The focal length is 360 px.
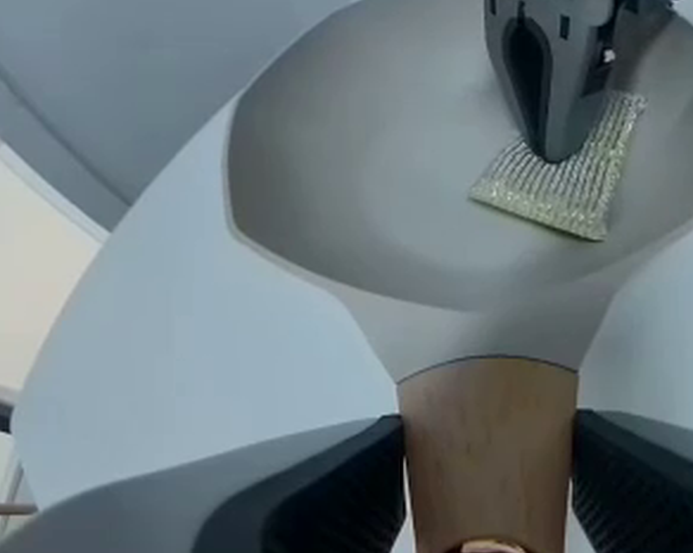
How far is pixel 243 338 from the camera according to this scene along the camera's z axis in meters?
0.274

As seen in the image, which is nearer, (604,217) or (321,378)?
(604,217)

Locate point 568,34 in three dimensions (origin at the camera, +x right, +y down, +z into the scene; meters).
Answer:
(0.105, -0.128, 0.135)

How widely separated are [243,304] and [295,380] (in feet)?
0.263

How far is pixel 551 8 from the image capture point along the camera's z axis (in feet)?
0.440

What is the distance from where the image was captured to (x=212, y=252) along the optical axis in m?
0.331

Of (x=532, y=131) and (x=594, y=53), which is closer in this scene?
(x=594, y=53)

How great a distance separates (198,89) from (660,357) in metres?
1.451

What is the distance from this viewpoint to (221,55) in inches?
47.20

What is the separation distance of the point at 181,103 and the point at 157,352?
116.8cm

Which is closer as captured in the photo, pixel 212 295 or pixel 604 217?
pixel 604 217

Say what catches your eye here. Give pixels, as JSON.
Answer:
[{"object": "tan wooden handle", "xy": [485, 447]}]

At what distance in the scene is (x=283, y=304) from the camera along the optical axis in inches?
10.61

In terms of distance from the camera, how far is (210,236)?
34.3cm

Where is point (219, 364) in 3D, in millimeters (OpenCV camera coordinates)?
(-94, 63, 275)

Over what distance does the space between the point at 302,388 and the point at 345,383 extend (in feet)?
0.099

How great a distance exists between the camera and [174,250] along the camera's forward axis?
14.23 inches

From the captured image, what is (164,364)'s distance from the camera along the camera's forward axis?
30.2 centimetres
